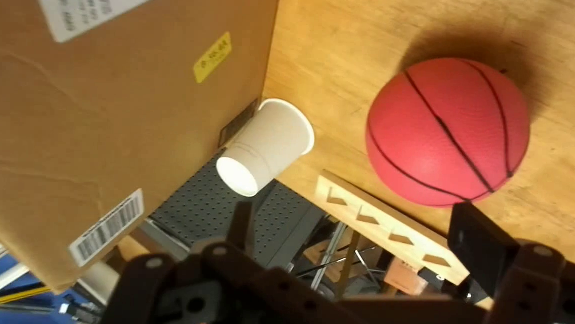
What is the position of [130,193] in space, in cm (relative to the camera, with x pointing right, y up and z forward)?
(-14.3, -2.9, 33.2)

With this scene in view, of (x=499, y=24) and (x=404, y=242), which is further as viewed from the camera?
(x=404, y=242)

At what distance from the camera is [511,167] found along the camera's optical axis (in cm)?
26.0

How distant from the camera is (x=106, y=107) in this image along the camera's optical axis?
0.243m

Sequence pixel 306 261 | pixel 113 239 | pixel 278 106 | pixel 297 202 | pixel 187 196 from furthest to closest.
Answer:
pixel 306 261 > pixel 297 202 > pixel 187 196 > pixel 278 106 > pixel 113 239

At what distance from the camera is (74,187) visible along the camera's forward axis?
260mm

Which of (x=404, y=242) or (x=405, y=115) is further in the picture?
(x=404, y=242)

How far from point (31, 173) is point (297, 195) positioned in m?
1.076

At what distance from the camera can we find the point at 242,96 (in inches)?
17.05

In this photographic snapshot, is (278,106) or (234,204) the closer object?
(278,106)

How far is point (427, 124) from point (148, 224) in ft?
3.340

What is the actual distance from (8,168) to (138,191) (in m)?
0.143

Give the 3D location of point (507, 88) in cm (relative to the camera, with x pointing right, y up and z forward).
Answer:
(15.1, 5.0, 25.4)

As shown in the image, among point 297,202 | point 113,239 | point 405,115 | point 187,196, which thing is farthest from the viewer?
point 297,202

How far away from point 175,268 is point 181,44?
211 millimetres

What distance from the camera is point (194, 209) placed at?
114.6 cm

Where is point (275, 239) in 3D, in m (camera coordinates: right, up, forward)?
(-0.039, -0.249, 1.169)

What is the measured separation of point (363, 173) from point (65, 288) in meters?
0.342

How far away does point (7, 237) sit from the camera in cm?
23.1

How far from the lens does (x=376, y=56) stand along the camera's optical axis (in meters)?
0.357

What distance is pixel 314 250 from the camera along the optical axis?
2.139m

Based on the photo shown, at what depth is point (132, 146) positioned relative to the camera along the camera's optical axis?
29.5 cm

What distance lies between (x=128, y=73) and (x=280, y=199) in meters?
1.024
